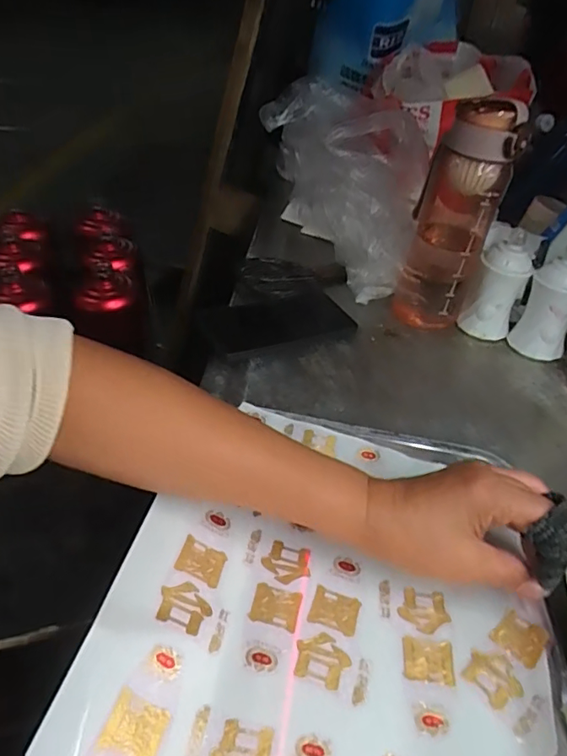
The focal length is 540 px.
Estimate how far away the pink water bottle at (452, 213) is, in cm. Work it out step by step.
Endpoints: (498, 97), (409, 326)
True size ≈ 26.1 cm
Apparent size = √((498 - 409)² + (326 - 97)²) = 246 px
Distance = focal length · true size / apparent size = 540 · 26.1 / 246 = 57.3 cm
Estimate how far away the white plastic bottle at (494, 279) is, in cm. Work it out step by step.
Endpoints: (520, 228), (475, 339)
True size ≈ 13.2 cm
Apparent size = √((520 - 475)² + (339 - 228)²) = 120 px
Distance = focal length · true size / apparent size = 540 · 13.2 / 120 = 59.4 cm
